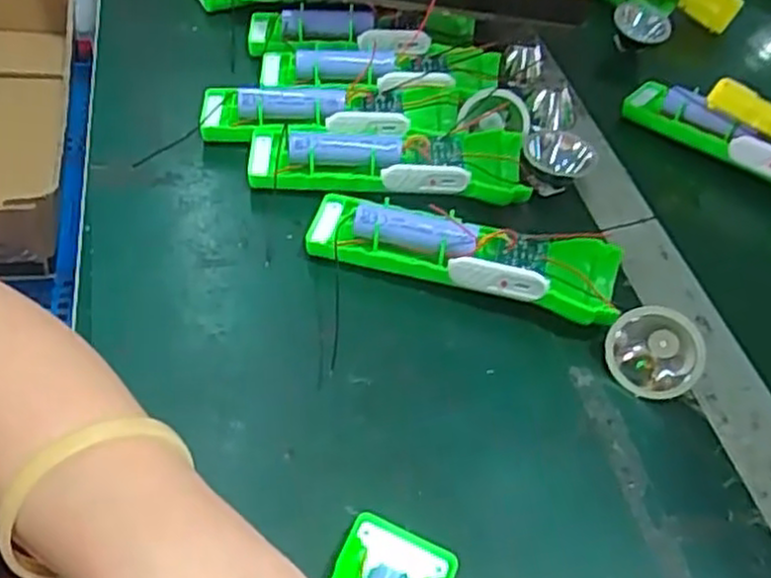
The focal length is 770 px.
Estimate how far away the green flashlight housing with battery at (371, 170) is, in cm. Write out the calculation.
Edges: (248, 163), (520, 169)
True span ≈ 16.2 cm
Span in pixels = sqrt((520 - 248)^2 + (169 - 163)^2) = 272 px
Distance = focal length * true span / span in pixels = 770 * 16.2 / 272 = 45.9 cm
